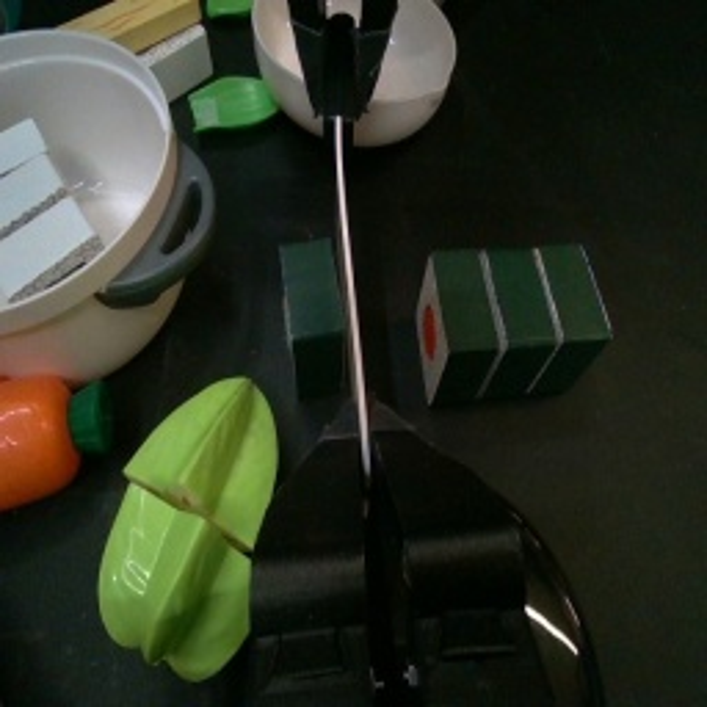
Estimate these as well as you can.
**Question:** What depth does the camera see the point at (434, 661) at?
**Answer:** 2.7 in

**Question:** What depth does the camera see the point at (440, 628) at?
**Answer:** 2.8 in

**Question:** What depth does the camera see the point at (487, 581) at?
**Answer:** 2.8 in

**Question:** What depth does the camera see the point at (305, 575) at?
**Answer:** 3.0 in

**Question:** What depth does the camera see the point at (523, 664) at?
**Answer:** 2.6 in

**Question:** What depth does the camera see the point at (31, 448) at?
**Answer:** 5.8 in

